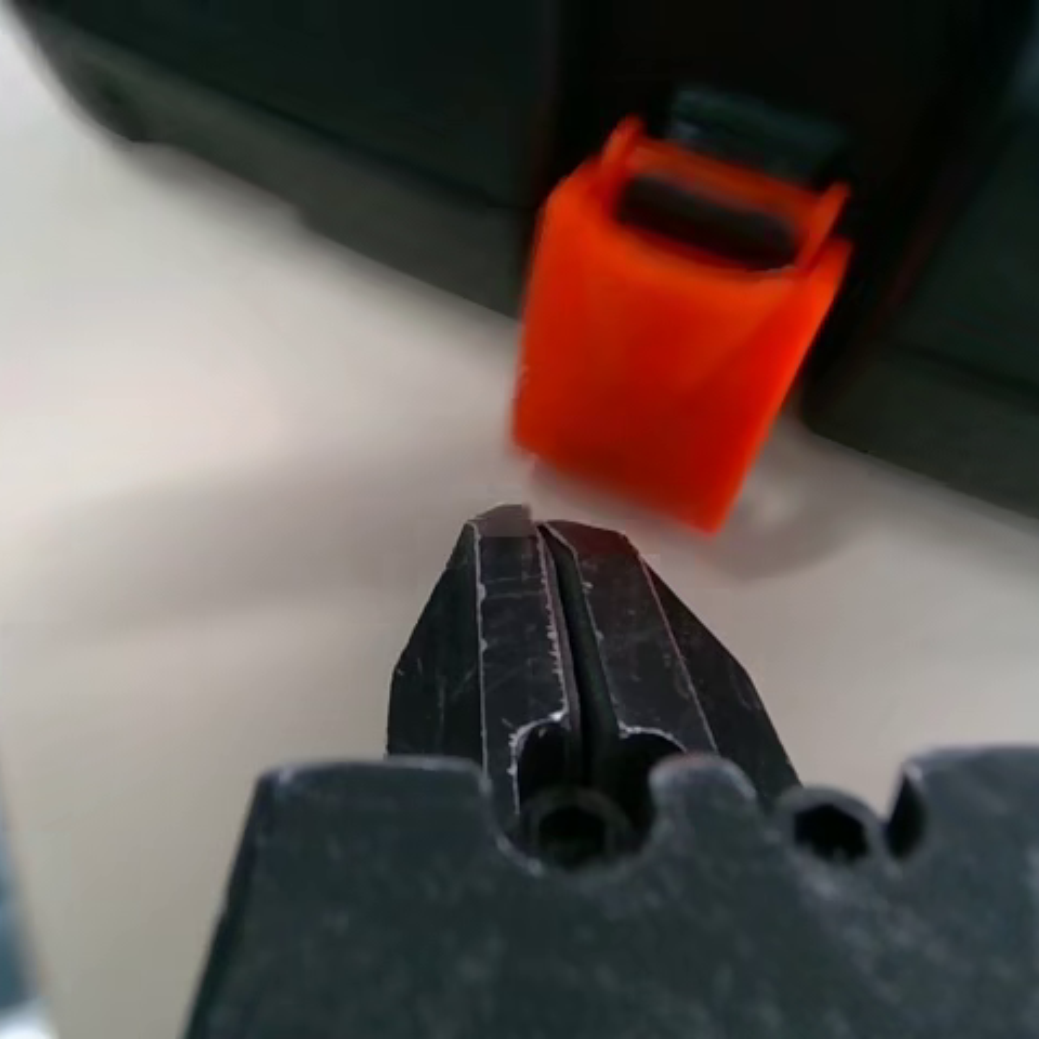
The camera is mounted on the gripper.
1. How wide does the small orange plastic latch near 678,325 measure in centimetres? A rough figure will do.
Around 3 cm
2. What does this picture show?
A dark gripper with its jaws nearly closed points toward a bright orange plastic latch on a black case-like object.
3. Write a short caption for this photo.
Gripper near an orange latch
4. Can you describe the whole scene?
A black, scuffed gripper reaches in from the bottom of the view, its two pointed jaws almost touching. Ahead of it, an orange plastic latch sits on the side of a dark object that looks like a case. Both are over a pale, smooth surface, and the background is somewhat blurry.
